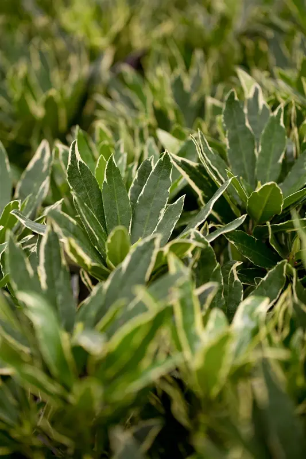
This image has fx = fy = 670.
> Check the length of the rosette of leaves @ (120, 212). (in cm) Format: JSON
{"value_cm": 15.4}
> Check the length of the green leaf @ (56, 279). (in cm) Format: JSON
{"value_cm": 6.5}
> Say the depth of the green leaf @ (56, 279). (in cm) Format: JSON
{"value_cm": 41.0}
